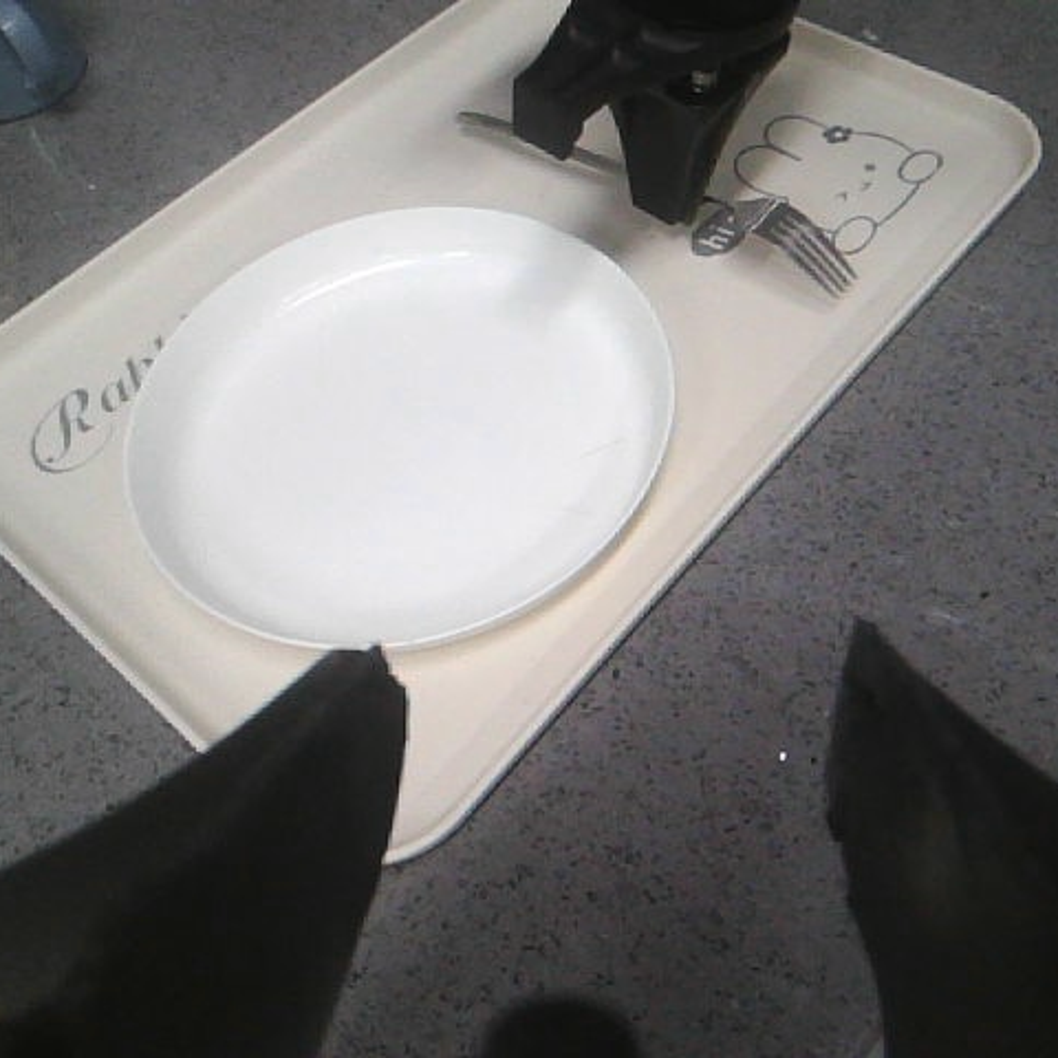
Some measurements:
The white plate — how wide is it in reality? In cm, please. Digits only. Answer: 18.1
